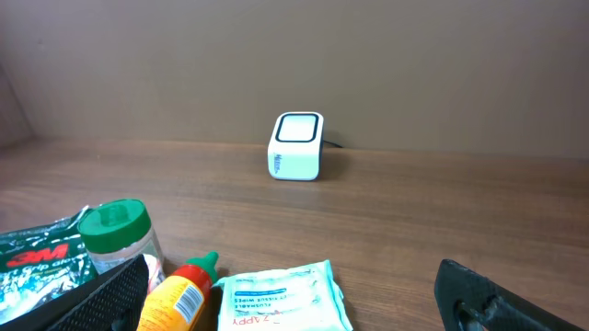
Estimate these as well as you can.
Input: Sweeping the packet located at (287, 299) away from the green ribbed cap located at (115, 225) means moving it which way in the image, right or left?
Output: Right
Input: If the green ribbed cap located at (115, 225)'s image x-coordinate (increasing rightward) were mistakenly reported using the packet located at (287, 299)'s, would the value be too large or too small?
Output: Too large
